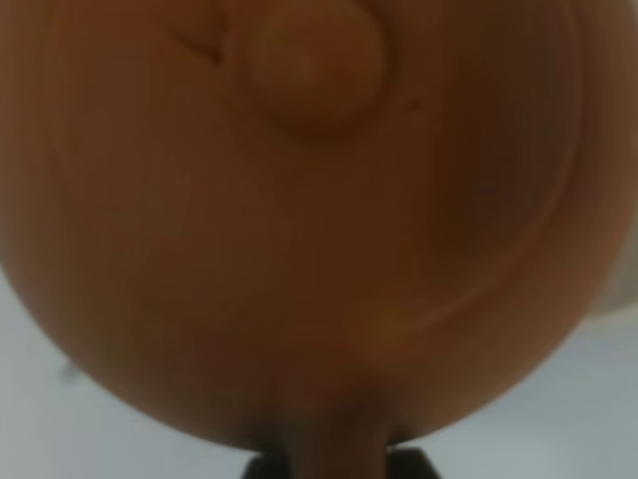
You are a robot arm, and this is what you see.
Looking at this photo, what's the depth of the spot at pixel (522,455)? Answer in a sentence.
It's roughly 260 millimetres from the lens.
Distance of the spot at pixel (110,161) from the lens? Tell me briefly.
About 152 millimetres.
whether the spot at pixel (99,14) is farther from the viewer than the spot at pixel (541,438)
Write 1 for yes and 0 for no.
0
